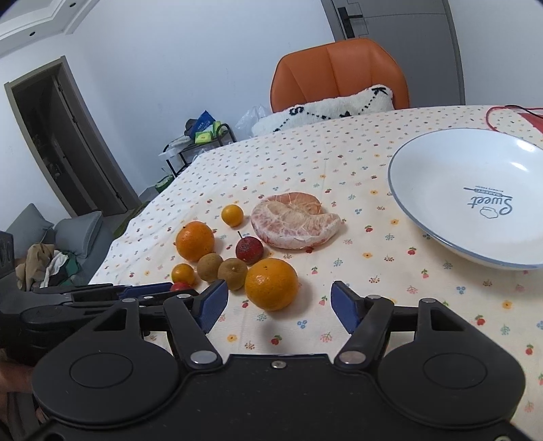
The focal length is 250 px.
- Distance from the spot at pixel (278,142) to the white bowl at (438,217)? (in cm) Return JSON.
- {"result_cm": 33.8}
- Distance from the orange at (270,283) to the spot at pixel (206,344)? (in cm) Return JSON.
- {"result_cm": 11.0}
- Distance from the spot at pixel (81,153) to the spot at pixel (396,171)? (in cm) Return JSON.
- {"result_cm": 321.7}
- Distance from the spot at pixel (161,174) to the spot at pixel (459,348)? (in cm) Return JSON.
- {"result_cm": 281.5}
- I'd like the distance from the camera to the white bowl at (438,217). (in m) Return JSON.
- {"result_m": 0.187}
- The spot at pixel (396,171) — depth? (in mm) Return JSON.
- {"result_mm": 206}
